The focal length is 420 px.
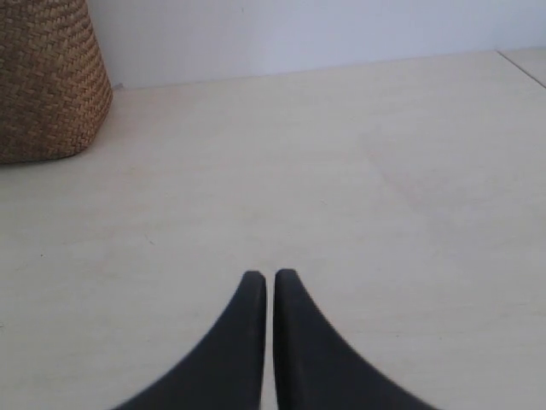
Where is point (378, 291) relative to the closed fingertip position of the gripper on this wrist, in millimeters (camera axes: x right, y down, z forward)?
(81, 47, 198)

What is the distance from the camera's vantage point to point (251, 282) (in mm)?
107

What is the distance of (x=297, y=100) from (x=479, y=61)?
0.960 ft

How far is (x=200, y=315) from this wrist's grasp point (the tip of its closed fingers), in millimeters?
213

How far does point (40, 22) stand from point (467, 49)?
1.944ft

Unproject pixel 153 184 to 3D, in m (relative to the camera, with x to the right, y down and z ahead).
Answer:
(-0.130, -0.003, 0.459)

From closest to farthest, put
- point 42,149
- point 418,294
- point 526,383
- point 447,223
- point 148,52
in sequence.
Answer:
point 526,383
point 418,294
point 447,223
point 42,149
point 148,52

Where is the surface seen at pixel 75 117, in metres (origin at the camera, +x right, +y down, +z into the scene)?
(-0.231, -0.082, 0.498)

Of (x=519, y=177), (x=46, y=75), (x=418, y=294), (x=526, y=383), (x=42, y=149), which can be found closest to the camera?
(x=526, y=383)

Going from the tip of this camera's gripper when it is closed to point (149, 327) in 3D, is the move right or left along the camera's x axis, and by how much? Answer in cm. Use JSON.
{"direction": "left", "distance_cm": 9.0}

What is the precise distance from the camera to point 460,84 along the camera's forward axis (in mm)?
587

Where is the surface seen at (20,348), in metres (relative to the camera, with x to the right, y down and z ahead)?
(-0.183, 0.117, 0.308)

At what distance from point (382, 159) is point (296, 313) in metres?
0.392

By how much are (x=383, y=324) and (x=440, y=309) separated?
0.141 ft

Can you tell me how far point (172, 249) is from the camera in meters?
0.375

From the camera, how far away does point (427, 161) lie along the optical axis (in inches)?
17.63

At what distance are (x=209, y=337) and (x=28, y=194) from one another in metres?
0.465

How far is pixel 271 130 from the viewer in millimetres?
534

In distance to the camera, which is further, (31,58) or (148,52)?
(148,52)

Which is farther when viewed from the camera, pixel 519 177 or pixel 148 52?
pixel 148 52

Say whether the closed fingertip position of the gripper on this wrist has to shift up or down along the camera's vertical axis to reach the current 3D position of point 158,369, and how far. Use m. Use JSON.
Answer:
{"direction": "down", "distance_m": 0.090}

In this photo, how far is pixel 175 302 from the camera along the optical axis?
328 millimetres

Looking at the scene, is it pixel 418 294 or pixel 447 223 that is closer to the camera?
pixel 418 294

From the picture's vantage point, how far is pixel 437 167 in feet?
1.437

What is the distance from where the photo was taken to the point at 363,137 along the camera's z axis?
19.72 inches

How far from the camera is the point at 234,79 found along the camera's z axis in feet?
2.216

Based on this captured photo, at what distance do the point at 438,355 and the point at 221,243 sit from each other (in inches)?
7.56
